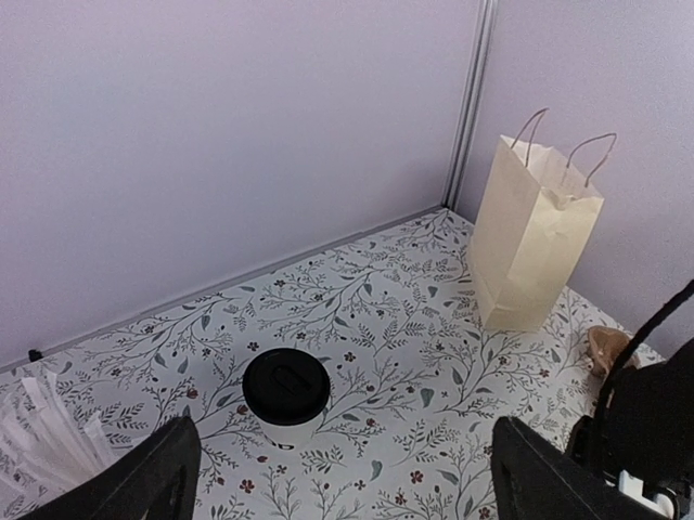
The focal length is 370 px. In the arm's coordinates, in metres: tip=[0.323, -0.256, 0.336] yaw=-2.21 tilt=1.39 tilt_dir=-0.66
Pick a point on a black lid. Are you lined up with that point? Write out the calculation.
Black lid: at (285, 379)
Going straight down, the gripper lands: below the image
Gap right in the image ≈ -0.039 m
Gap up in the image ≈ 0.163 m
Image right, in the arm's axes = (cos(yaw), sin(yaw)) = (cos(-2.21), sin(-2.21)) = (-0.597, -0.803)
Image up, in the arm's axes = (-sin(yaw), cos(yaw)) = (0.803, -0.597)
Move = gap right × image right + gap up × image up = -0.039 × (-0.597, -0.803) + 0.163 × (0.803, -0.597) = (0.154, -0.066) m
Target = tip + move = (0.323, -0.256) + (0.154, -0.066) = (0.477, -0.322) m
Length of the move = √(0.154² + (-0.066)²) = 0.168 m
Lined up (within 0.02 m)? 0.168 ≥ 0.02, so no
